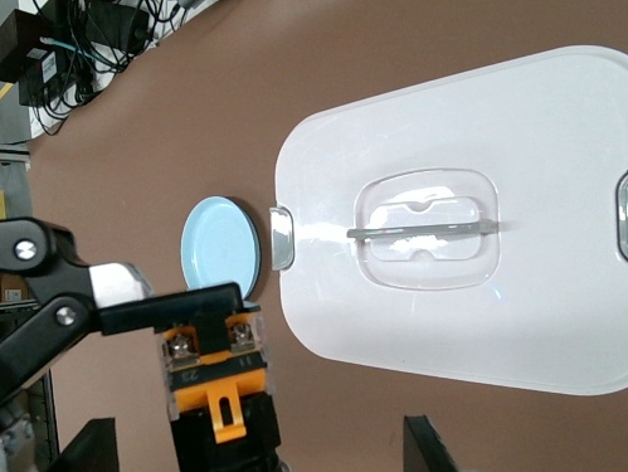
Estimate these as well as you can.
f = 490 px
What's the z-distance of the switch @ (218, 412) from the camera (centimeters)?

13.5 centimetres.

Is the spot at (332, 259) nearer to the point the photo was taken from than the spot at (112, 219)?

Yes.

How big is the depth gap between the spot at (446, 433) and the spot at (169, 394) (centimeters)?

41.3 centimetres.

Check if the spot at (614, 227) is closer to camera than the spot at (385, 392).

Yes.

